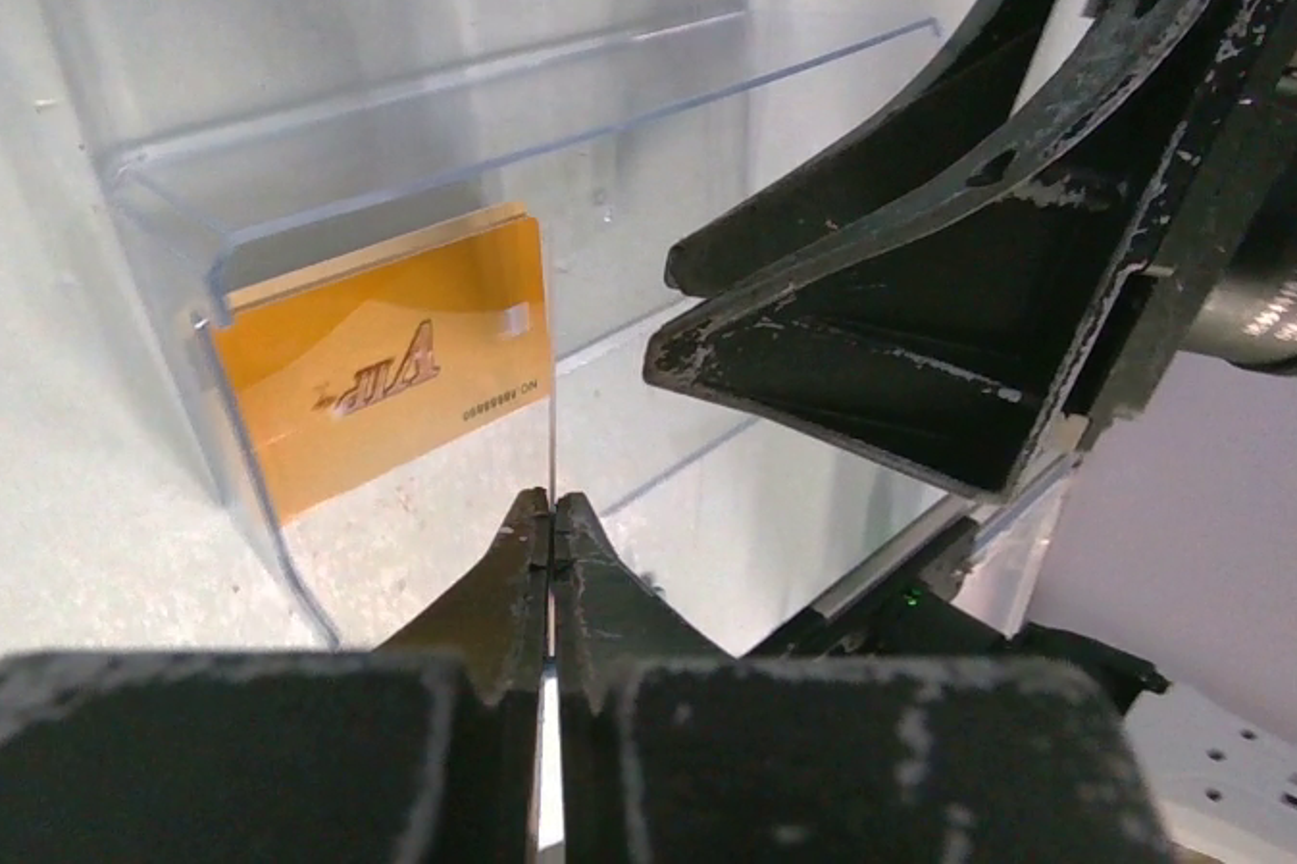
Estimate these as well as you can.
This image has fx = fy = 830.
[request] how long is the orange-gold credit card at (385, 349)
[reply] 8.2 cm
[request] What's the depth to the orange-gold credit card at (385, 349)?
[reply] 19.5 cm
